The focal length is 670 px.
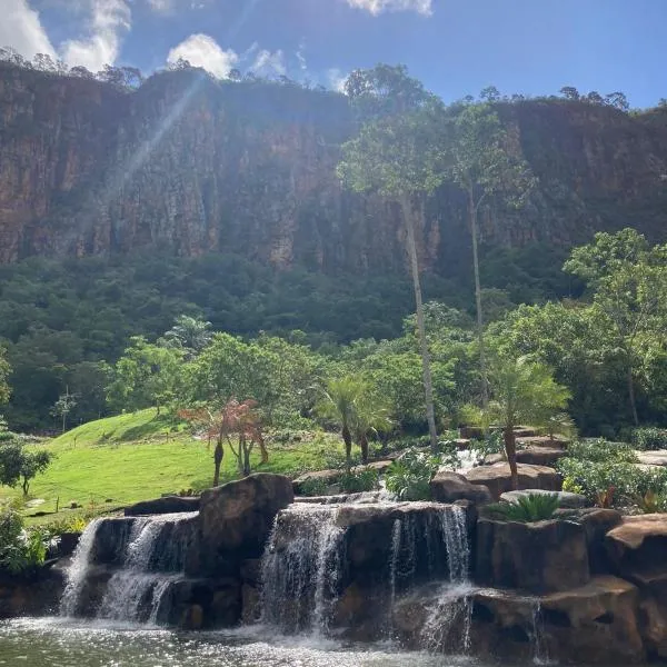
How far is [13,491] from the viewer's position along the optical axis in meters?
37.3

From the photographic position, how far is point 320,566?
20828mm

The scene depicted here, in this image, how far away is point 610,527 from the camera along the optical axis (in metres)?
17.8

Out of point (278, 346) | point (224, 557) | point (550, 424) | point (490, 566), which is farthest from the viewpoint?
point (278, 346)

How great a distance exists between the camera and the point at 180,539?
23.7 metres

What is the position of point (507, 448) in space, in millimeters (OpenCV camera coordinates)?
(5896, 3899, 22594)

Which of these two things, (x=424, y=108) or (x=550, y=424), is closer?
(x=550, y=424)

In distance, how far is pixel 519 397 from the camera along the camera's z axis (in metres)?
23.4

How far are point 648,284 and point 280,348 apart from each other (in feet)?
84.8

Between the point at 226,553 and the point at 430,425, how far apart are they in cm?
1293

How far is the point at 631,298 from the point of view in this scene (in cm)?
4084

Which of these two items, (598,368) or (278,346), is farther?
(278,346)

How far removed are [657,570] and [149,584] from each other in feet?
51.4

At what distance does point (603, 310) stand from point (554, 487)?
21.5m

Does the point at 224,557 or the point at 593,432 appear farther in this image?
the point at 593,432

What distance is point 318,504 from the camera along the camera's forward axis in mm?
25234

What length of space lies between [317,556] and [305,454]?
1837 centimetres

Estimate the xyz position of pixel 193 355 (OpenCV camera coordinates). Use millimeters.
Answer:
(-14922, 2319, 71312)

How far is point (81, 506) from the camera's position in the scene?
31.2 m

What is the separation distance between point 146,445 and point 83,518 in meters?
18.6

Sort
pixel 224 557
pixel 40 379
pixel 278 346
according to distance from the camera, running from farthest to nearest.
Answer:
pixel 40 379 > pixel 278 346 > pixel 224 557

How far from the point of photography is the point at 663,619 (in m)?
16.1

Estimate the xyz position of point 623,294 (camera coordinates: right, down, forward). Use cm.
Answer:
(1763, -240, 4059)
